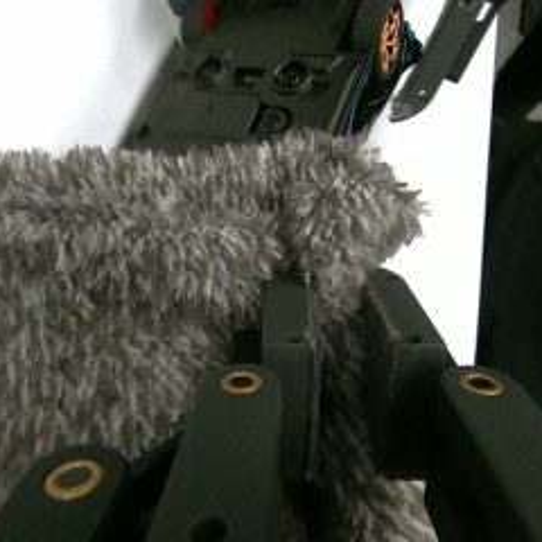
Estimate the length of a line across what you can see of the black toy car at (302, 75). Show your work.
True size ≈ 7.4 cm
Opposite edges: (159, 75), (398, 75)
Size in pixels = 398 - 159 = 239 px
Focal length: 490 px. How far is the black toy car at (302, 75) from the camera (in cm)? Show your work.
Distance from the camera = focal length * true size / size in pixels = 490 * 7.4 / 239 = 15.2 cm
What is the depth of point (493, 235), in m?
0.29
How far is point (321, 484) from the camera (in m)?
0.09
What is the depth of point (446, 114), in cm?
20.7
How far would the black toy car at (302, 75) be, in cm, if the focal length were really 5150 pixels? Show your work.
Distance from the camera = focal length * true size / size in pixels = 5150 * 7.4 / 239 = 159.5 cm
